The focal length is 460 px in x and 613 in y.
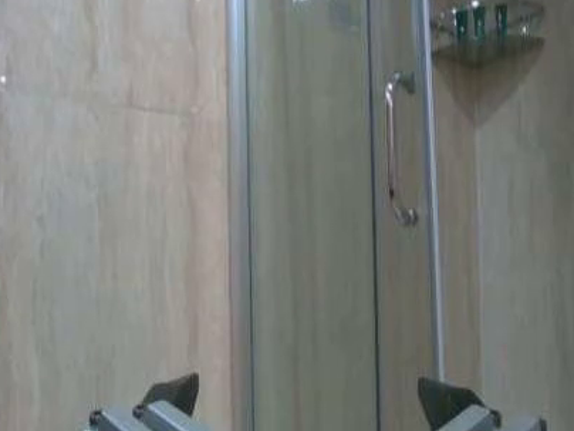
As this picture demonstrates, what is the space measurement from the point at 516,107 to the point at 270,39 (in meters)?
0.77

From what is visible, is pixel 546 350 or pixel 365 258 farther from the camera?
pixel 546 350

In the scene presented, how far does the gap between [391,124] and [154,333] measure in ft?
1.60

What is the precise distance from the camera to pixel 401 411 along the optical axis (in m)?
0.61

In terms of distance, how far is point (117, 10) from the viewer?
828 millimetres

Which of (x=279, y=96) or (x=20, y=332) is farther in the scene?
(x=279, y=96)

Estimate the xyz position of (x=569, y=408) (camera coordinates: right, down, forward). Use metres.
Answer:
(0.709, 0.366, 1.158)

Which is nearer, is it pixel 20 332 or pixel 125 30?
pixel 20 332

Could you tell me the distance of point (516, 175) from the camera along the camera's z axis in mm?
1301

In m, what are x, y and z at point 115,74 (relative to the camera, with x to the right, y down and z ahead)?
(-0.299, -0.183, 0.818)

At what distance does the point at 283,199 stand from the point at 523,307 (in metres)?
0.81

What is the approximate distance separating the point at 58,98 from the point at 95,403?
0.38 m

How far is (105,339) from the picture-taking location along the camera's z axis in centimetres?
77.7

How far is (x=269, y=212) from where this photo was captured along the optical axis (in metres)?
0.86

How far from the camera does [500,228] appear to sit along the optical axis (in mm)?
1326

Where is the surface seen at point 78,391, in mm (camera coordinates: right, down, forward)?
(-340, 216, 750)

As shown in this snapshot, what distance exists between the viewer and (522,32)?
1273 mm

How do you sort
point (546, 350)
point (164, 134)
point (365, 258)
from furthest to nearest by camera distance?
point (546, 350)
point (164, 134)
point (365, 258)

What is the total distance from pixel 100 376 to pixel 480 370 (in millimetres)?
1047

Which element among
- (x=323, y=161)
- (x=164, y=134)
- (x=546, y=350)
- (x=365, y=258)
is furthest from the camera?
(x=546, y=350)

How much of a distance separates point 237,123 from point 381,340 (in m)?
0.45

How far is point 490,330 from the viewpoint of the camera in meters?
1.33

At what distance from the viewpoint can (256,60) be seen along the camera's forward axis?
0.93 metres
